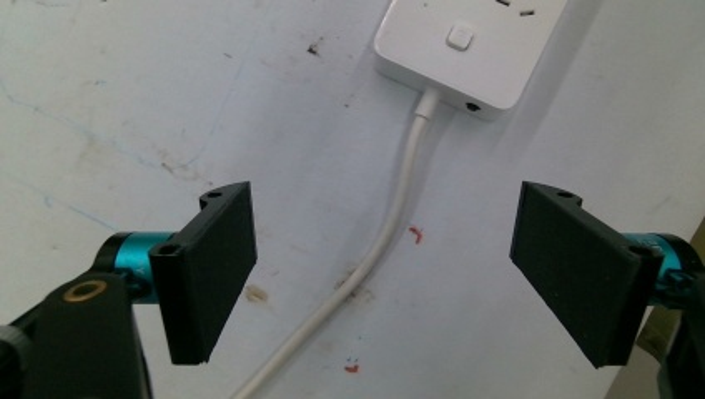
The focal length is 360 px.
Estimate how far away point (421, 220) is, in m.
0.225
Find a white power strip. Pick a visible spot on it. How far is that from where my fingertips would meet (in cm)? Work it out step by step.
Where the fingertips would meet: at (385, 220), depth ≈ 11.2 cm
White power strip: at (461, 45), depth ≈ 19.4 cm
Ahead = object depth - fingertip depth = 19.4 - 11.2 = 8.2 cm
Right of the fingertips ≈ 4.9 cm
Down from the fingertips ≈ -8.9 cm
Total distance = sqrt(ahead^2 + right^2 + down^2) = sqrt(8.2^2 + 4.9^2 + (-8.9)^2) = 13.1 cm
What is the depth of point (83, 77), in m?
0.252
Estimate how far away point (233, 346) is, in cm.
23.8
